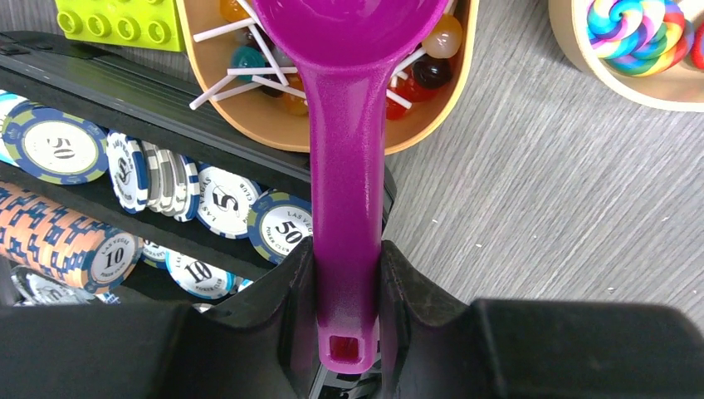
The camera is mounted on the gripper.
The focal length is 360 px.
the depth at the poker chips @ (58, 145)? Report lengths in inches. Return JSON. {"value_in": 6.5}
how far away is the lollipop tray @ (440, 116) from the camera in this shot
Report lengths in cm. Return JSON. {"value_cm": 13.0}
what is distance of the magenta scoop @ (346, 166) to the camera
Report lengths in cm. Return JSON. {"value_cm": 10.7}
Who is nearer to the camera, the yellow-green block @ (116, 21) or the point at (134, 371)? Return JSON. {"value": "point at (134, 371)"}
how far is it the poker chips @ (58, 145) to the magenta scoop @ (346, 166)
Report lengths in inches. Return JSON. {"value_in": 5.8}
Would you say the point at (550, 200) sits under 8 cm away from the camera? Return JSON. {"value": false}
